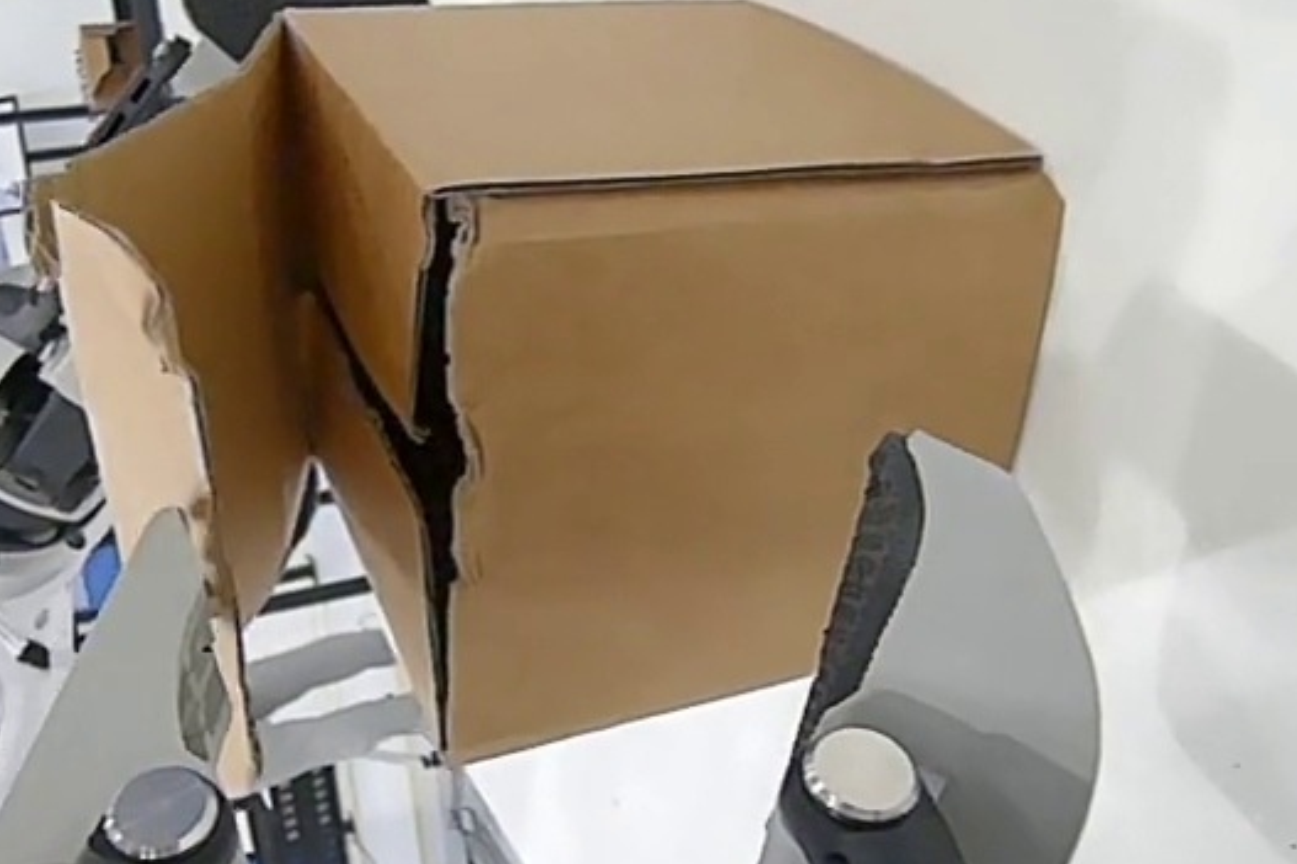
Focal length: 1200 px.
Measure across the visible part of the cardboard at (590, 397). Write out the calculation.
True size ≈ 10.3 cm
Edges: (512, 7), (653, 712)
Size in pixels = √((653 − 512)² + (712 − 7)²) = 719 px
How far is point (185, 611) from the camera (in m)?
0.111
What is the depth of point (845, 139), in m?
0.147
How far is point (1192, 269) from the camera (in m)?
0.135
